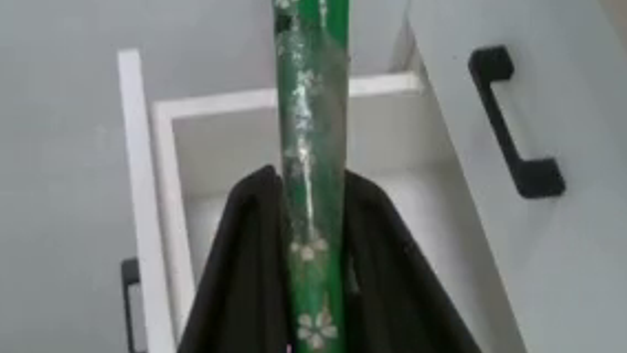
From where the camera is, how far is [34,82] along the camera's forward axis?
1181 mm

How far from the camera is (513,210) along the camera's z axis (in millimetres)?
454

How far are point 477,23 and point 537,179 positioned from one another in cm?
12.7

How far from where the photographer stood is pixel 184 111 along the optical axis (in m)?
0.592

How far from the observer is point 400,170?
725mm

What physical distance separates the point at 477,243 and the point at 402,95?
164 mm

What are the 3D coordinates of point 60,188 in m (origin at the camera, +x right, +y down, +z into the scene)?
(-0.389, 0.021, 1.080)

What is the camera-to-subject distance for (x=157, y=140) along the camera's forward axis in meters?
0.577

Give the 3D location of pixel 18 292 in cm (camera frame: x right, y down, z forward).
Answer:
(-42.1, 16.7, 99.2)

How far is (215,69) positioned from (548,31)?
864 mm

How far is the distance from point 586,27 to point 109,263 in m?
0.821

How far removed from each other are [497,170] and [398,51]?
20.9 cm

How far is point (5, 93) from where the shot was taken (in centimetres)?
116.7

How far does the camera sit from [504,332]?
0.645 metres

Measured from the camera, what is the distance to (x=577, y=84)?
370mm

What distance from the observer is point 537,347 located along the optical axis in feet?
1.455

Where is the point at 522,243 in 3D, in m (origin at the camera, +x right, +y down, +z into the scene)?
(0.126, 0.042, 0.449)

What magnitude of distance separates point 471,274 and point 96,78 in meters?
0.766
